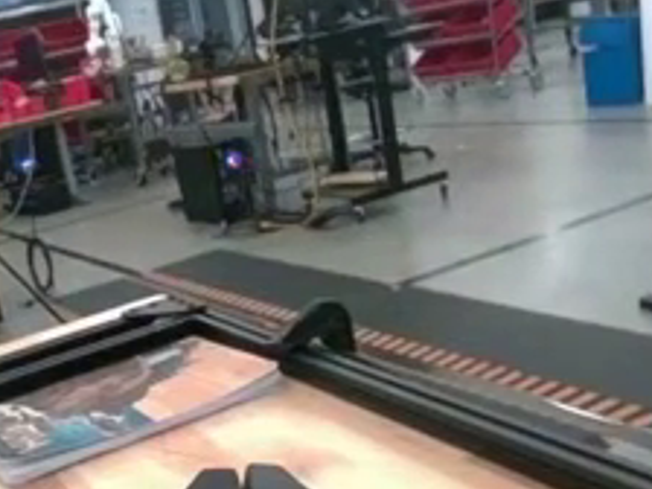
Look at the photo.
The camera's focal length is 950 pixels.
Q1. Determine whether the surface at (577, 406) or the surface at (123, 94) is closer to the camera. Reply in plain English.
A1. The surface at (577, 406) is closer.

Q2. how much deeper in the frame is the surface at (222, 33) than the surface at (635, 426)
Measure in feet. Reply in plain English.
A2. That's about 10.6 ft.

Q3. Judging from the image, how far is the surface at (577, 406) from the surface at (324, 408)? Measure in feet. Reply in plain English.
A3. Straight line: 7.5 ft.

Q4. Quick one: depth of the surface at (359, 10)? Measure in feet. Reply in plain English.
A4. That's 17.7 ft.

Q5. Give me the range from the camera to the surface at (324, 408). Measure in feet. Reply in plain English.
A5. Approximately 2.1 ft.

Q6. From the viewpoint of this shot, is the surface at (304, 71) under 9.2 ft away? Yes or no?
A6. no

